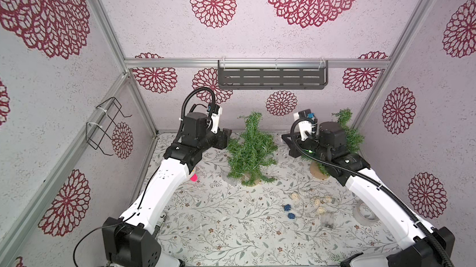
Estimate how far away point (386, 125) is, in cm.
101.8
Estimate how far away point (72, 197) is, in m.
0.691
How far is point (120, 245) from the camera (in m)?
0.458
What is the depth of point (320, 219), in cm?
90.2
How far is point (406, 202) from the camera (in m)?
0.887
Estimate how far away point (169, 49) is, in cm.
91.7
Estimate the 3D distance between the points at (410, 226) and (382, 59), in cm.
82.0
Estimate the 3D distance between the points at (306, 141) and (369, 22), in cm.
59.8
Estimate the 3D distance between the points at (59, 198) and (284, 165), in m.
0.884
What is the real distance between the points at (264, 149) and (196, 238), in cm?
45.1
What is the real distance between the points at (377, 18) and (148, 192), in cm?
102.1
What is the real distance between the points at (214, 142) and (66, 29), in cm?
57.8
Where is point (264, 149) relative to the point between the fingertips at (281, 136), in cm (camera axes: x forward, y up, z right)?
8.4, -4.6, -5.0
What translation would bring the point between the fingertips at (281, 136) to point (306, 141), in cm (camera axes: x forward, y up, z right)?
-9.1, -2.1, 6.4
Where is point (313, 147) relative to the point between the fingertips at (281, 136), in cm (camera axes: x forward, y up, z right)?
-11.7, -4.2, 7.9
